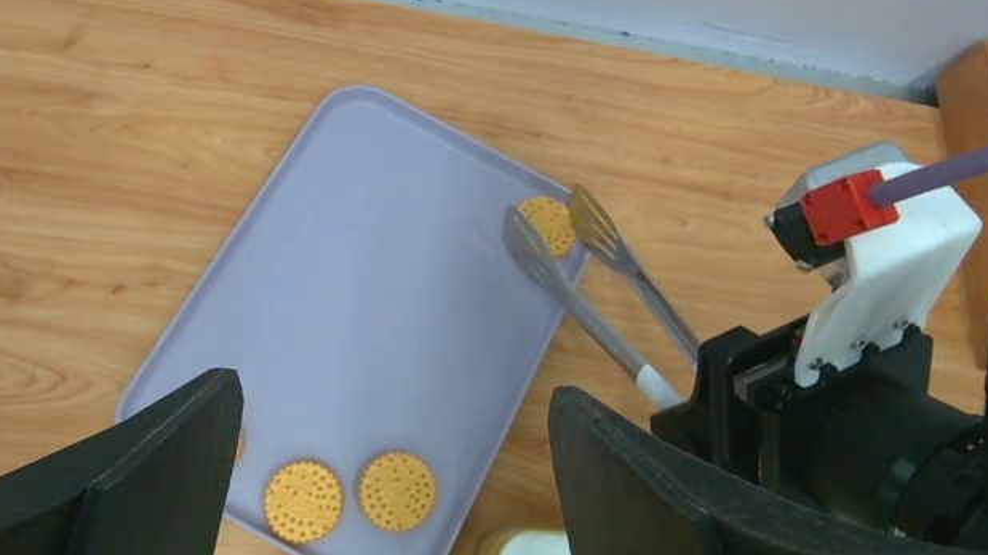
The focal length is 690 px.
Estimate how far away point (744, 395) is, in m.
0.26
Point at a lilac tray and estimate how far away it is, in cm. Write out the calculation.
Location: (371, 312)
Edge pixels: (255, 531), (466, 136)
Apparent size = √((466 − 255)² + (531 − 136)²) = 448 px
Actual size ≈ 30.7 cm
Distance from the camera = focal length × actual size / apparent size = 690 × 30.7 / 448 = 47.3 cm
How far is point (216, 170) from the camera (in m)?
0.49
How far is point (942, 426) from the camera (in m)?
0.23
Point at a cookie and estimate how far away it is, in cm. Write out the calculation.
Location: (301, 501)
Edge pixels: (303, 461), (303, 543)
Apparent size = 543 − 461 = 82 px
Actual size ≈ 4.8 cm
Distance from the camera = focal length × actual size / apparent size = 690 × 4.8 / 82 = 40.4 cm
